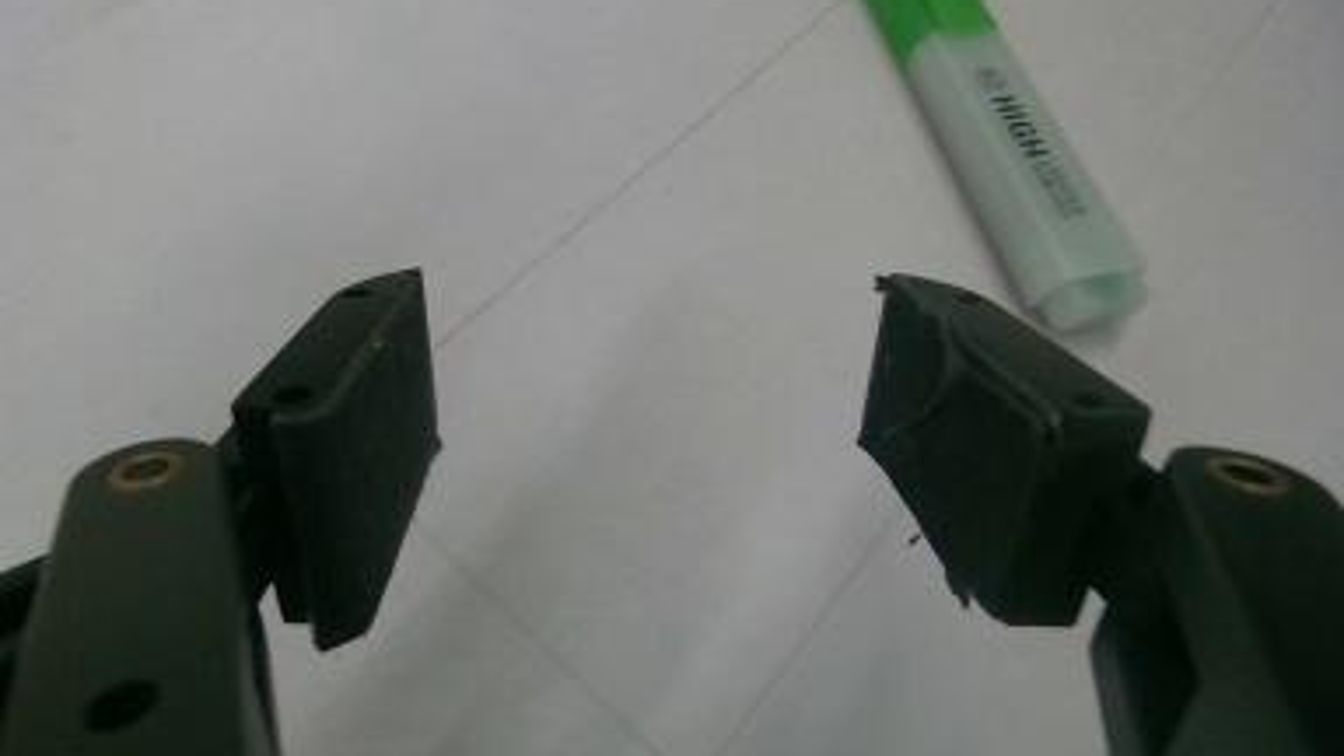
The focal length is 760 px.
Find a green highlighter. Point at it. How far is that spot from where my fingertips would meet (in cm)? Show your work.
Where the fingertips would meet: at (635, 366), depth ≈ 10.8 cm
Green highlighter: at (1072, 260), depth ≈ 16.2 cm
Ahead = object depth − fingertip depth = 16.2 − 10.8 = 5.4 cm
Right of the fingertips ≈ 9.6 cm
Down from the fingertips ≈ -2.5 cm
Total distance = √(ahead² + right² + down²) = √(5.4² + 9.6² + (-2.5)²) = 11.3 cm
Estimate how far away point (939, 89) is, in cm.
18.8
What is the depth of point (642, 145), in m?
0.186
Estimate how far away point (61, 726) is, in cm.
5.1
